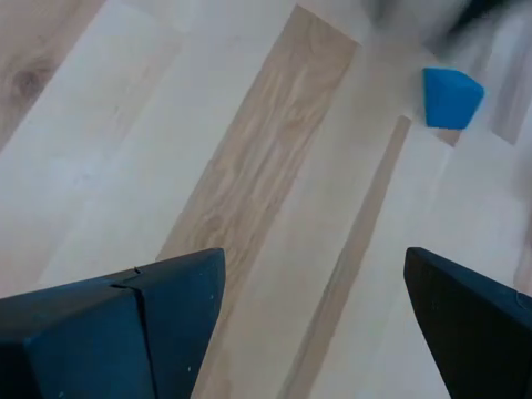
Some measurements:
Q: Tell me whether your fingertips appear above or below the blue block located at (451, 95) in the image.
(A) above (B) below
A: (B)
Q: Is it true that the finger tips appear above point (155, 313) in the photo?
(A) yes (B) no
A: (A)
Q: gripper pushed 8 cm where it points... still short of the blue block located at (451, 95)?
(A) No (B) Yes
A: (B)
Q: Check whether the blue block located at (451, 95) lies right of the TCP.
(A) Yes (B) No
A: (A)
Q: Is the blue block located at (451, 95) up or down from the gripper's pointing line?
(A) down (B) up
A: (B)
